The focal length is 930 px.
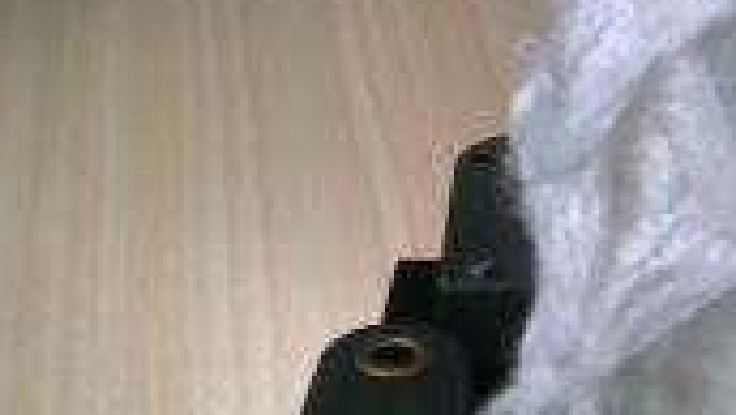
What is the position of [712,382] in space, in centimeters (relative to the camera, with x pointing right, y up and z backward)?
(2.3, -1.2, -6.0)

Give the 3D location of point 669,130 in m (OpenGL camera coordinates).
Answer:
(0.021, 0.005, -0.062)

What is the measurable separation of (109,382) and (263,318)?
2.5cm

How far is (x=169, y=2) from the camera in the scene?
0.659 feet

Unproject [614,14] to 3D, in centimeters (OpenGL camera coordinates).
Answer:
(1.8, 1.4, -6.6)

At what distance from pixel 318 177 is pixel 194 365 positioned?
0.04m

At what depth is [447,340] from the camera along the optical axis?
0.268 ft

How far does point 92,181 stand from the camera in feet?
0.58

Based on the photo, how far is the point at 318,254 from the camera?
15.7 cm

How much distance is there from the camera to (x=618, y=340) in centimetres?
6.1

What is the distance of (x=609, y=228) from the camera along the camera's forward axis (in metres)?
0.06

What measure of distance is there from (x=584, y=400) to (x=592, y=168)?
1.6 cm

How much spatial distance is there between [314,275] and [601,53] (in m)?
0.09

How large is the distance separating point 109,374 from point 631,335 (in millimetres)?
110

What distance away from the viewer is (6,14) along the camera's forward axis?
0.685 feet

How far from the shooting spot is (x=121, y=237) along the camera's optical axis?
0.551 ft

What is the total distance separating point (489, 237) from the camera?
0.09 m
